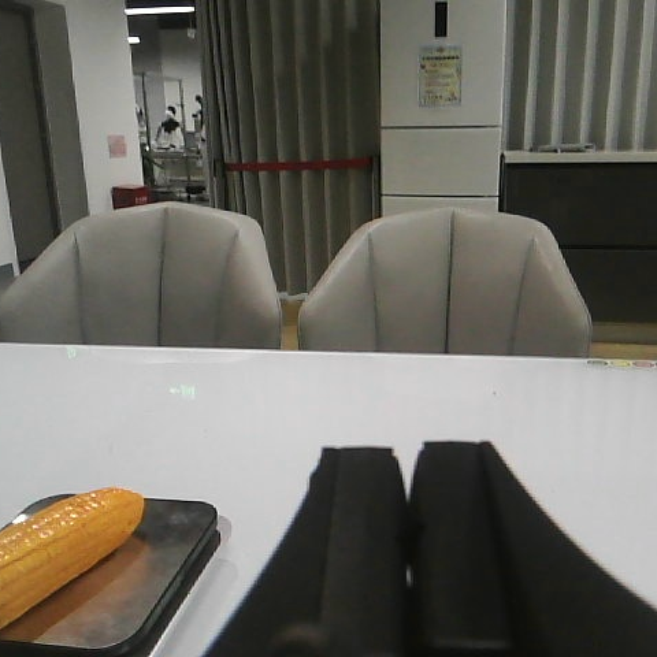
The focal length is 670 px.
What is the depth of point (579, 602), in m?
0.074
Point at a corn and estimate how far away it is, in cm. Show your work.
Pixel: (14, 568)
Opposite edges: (24, 521), (57, 587)
Apparent span = sqrt((57 - 24)^2 + (587 - 521)^2) = 74 px
Physical span ≈ 4.1 cm
Depth = focal length * physical span / apparent span = 670 * 4.1 / 74 = 37.1 cm
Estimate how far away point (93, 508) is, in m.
0.401
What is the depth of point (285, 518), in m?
0.518
